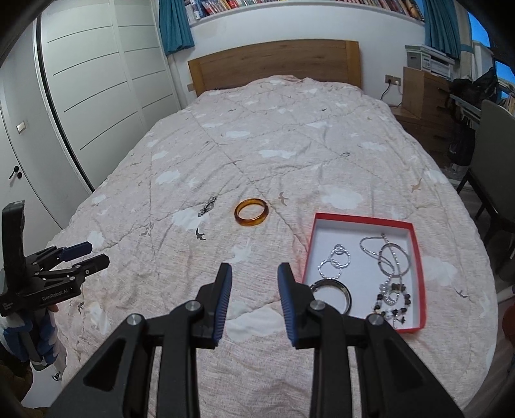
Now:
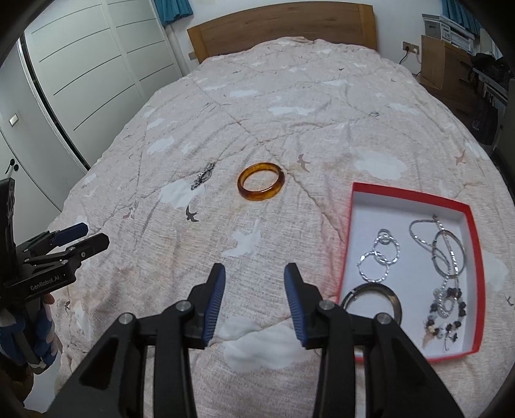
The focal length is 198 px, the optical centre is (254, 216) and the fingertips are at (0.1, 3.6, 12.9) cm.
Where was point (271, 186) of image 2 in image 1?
[259, 216]
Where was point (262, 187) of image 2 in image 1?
[252, 216]
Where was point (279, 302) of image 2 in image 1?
[264, 292]
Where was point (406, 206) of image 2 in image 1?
[358, 228]
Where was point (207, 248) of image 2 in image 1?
[213, 258]
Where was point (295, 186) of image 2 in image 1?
[276, 216]
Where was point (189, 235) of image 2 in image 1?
[198, 249]
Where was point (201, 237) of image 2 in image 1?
[208, 251]
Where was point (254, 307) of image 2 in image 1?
[247, 296]
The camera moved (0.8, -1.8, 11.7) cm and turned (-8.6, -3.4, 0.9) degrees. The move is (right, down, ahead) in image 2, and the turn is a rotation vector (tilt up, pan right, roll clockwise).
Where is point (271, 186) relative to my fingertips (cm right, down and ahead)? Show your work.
Same point in image 1: (259, 216)
Lens distortion: small
Without the rotation = (259, 216) rotated by (8.6, 3.4, -0.9) degrees = (271, 186)
Parallax in x = 271 − 271 = 0 px, too small to triangulate
Depth by eye ≈ 28.8 cm
Right of the camera = (x − centre x) × depth ÷ focal length = (271 − 254) × 28.8 ÷ 198 = 2.5 cm
Down from the camera = (y − centre y) × depth ÷ focal length = (186 − 216) × 28.8 ÷ 198 = -4.4 cm
From the fingertips = (right, down, depth) − fingertips = (2.5, -4.4, 28.8) − (0.1, 3.6, 12.9) = (2.4, -8.0, 15.9) cm
Is that point where the fingertips would close? no
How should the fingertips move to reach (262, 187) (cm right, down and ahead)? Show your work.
Same point in image 1: (252, 216)
Lens distortion: small
Without the rotation = (252, 216) rotated by (8.6, 3.4, -0.9) degrees = (264, 186)
Parallax in x = 264 − 262 = 2 px, too small to triangulate
Depth by eye ≈ 30.3 cm
Right of the camera = (x − centre x) × depth ÷ focal length = (262 − 254) × 30.3 ÷ 198 = 1.2 cm
Down from the camera = (y − centre y) × depth ÷ focal length = (187 − 216) × 30.3 ÷ 198 = -4.4 cm
From the fingertips = (right, down, depth) − fingertips = (1.2, -4.4, 30.3) − (0.1, 3.6, 12.9) = (1.1, -8.0, 17.4) cm
Is that point where the fingertips would close? no
